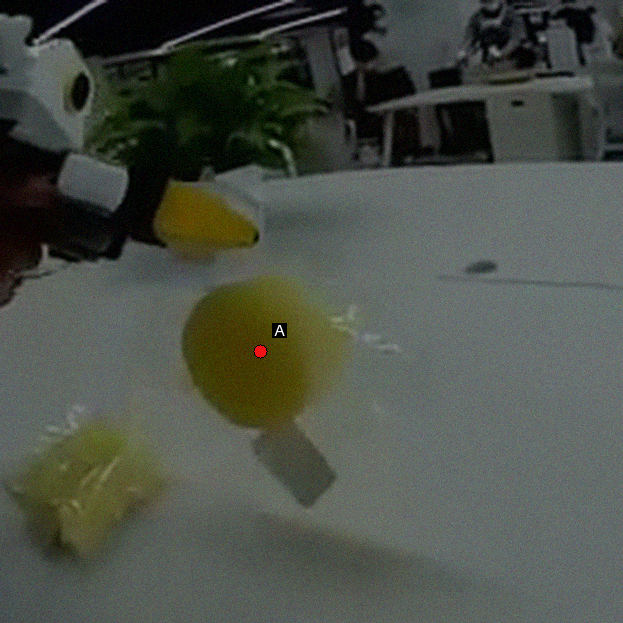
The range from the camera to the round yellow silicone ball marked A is 26.4 centimetres.
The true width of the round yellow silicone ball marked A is 7.2 centimetres.
